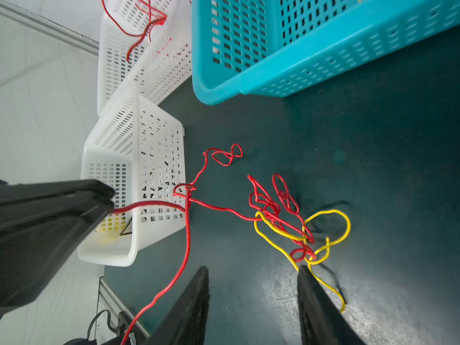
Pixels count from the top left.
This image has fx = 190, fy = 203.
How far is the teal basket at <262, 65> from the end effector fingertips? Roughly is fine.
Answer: 12 cm, roughly.
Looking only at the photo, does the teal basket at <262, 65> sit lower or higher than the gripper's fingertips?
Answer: The teal basket at <262, 65> is higher in the photo.
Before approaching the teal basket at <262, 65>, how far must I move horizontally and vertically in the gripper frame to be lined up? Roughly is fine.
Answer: It's 1 cm to the right and 9 cm up in the gripper's frame.
